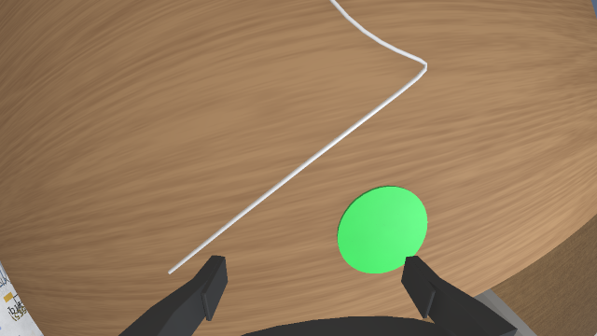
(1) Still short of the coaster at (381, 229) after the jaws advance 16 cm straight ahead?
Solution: No.
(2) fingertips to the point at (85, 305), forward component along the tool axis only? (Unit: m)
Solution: Something like 0.105 m.
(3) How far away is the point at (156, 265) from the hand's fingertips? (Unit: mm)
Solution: The point at (156, 265) is 210 mm away.
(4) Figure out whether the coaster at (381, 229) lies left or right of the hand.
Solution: The answer is right.
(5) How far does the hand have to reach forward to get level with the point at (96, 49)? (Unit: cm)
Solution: Close to 9.9 cm.
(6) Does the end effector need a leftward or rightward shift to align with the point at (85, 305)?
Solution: Going by the photo, left.
